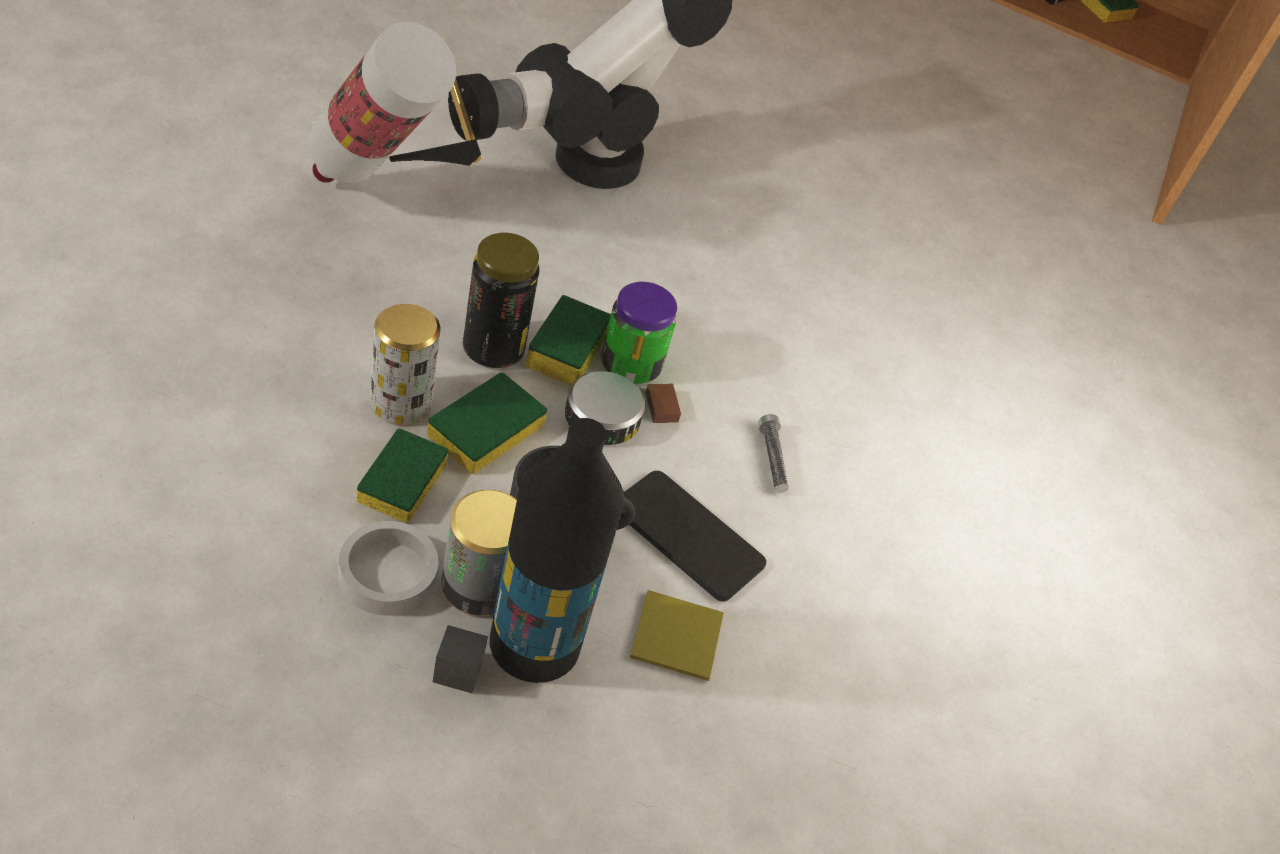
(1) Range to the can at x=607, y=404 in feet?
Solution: 4.8 feet.
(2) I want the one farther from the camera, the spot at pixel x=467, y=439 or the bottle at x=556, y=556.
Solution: The spot at pixel x=467, y=439.
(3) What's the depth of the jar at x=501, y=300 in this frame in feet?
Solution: 4.7 feet.
